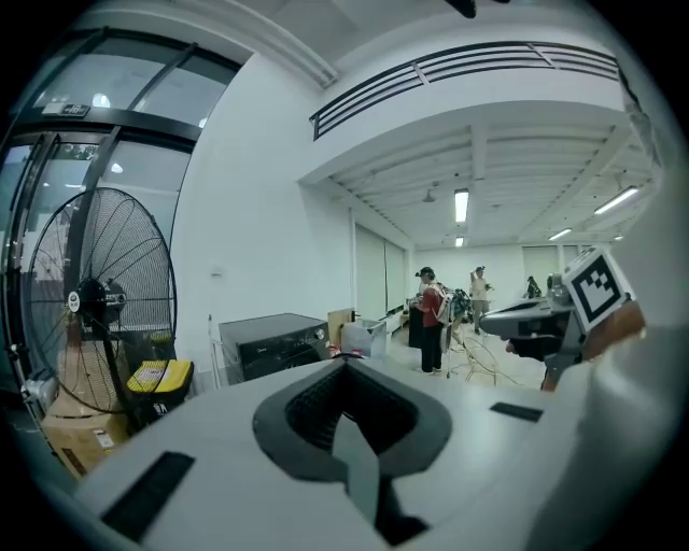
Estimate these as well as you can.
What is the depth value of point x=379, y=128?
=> Around 113.5 cm.
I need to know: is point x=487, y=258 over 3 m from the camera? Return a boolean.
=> True
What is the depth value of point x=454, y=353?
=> Around 267.4 cm.
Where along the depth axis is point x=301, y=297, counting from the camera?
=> Around 187.1 cm.
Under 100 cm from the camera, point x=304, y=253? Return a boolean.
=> False
